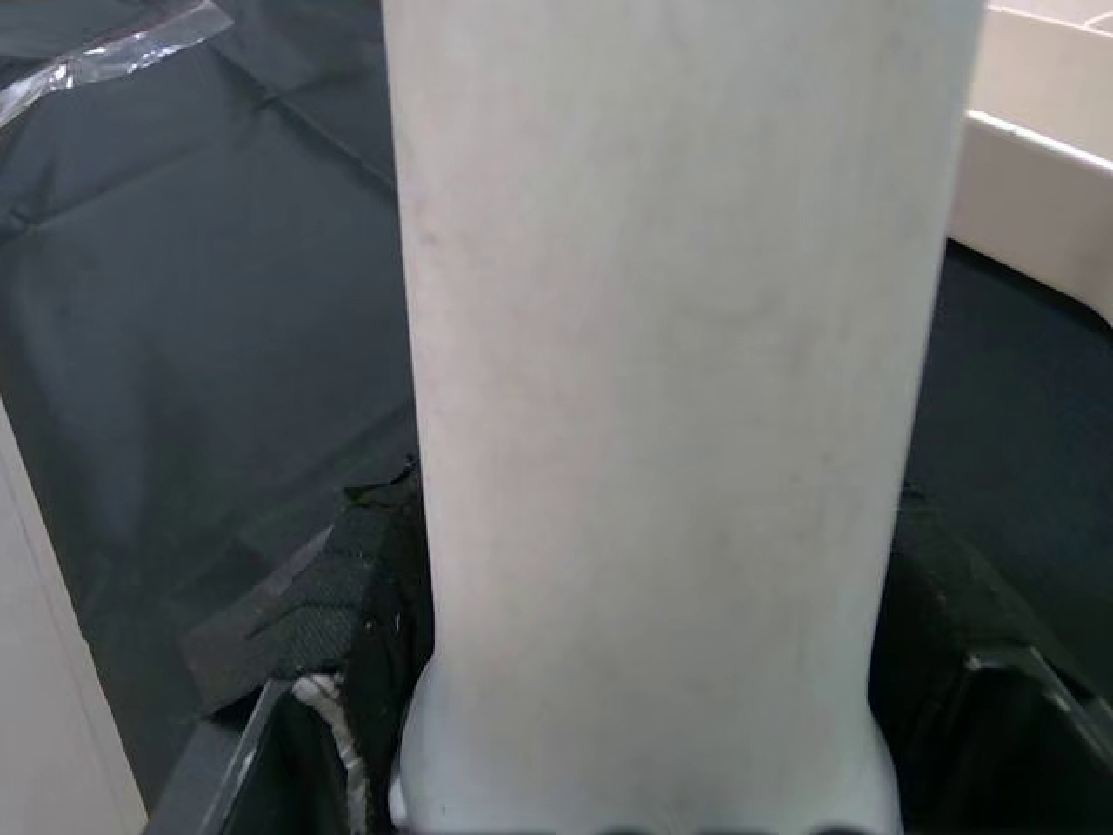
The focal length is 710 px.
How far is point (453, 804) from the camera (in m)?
0.062
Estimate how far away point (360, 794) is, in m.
0.062
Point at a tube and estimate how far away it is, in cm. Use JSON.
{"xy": [659, 399], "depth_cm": 5.2}
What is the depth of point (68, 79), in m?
0.407
